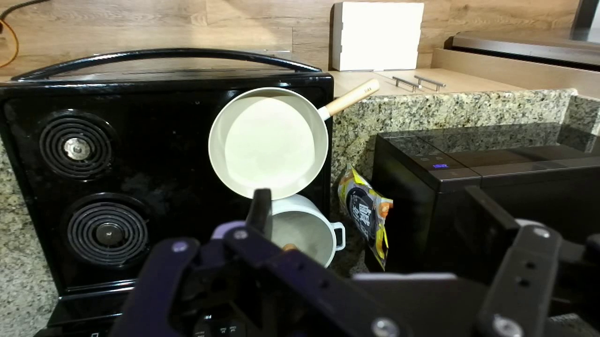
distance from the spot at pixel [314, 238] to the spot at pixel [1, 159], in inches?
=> ~30.8 inches
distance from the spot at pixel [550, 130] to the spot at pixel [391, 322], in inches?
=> ~48.4 inches
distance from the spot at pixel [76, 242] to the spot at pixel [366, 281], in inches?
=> ~38.6 inches
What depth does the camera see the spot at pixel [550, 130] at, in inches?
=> ~41.2 inches
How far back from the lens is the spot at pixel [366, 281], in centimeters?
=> ~10.1 centimeters
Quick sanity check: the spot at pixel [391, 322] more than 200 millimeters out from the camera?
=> No
